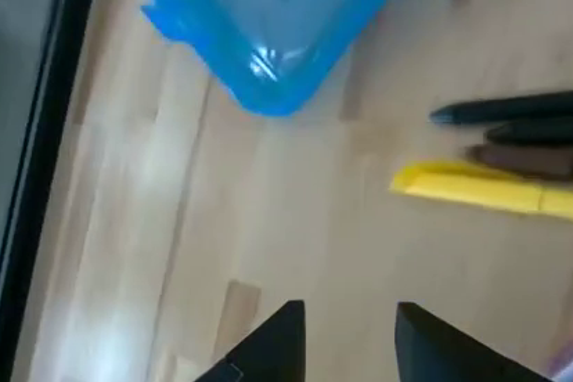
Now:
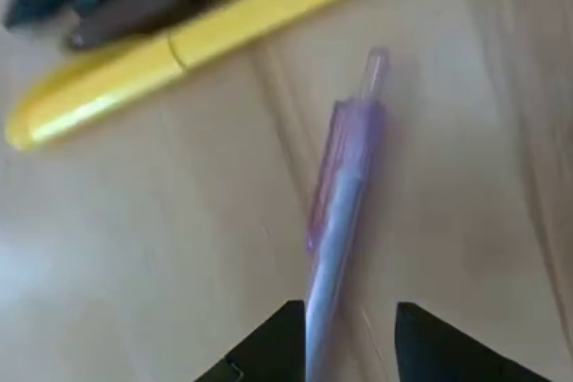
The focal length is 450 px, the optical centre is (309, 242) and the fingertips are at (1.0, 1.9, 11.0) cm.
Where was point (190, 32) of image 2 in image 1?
[556, 195]
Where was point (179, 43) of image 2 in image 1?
[546, 197]
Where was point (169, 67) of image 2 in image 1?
[531, 206]
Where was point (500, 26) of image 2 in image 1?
out of view
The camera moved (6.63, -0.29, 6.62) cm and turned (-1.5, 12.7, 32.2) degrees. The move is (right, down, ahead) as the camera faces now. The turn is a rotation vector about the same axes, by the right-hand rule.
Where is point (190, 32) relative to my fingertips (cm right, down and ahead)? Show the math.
Same point in image 1: (556, 195)
Lens distortion: small
Without the rotation = (556, 195) rotated by (1.5, -12.7, -32.2) degrees = (385, 98)
Disparity in x = 385 - 190 = 195 px
Pixels from centre = 385 - 309 = 76 px
Depth = (focal length · move right - pixels from centre · move ahead) / disparity = (450 · 6.63 - 76 · 6.62) / 195 = (2983.5 - 503.12) / 195 = 2480.38 / 195 = 12.7 cm
Right of the camera = (x - centre x) · depth / focal length = (190 - 309) · 12.7 / 450 = -3.4 cm
Down from the camera = (y - centre y) · depth / focal length = (32 - 242) · 12.7 / 450 = -5.9 cm
From the fingertips = (right, down, depth) - fingertips = (-3.4, -5.9, 12.7) - (1.0, 1.9, 11.0) = (-4.4, -7.8, 1.7) cm
Between the fingers? no
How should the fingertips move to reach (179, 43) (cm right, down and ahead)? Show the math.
Same point in image 1: (546, 197)
Lens distortion: small
Without the rotation = (546, 197) rotated by (1.5, -12.7, -32.2) degrees = (378, 104)
Disparity in x = 378 - 179 = 199 px
Pixels from centre = 378 - 309 = 69 px
Depth = (focal length · move right - pixels from centre · move ahead) / disparity = (450 · 6.63 - 69 · 6.62) / 199 = (2983.5 - 456.78) / 199 = 2526.72 / 199 = 12.7 cm
Right of the camera = (x - centre x) · depth / focal length = (179 - 309) · 12.7 / 450 = -3.7 cm
Down from the camera = (y - centre y) · depth / focal length = (43 - 242) · 12.7 / 450 = -5.6 cm
From the fingertips = (right, down, depth) - fingertips = (-3.7, -5.6, 12.7) - (1.0, 1.9, 11.0) = (-4.7, -7.5, 1.7) cm
Between the fingers? no
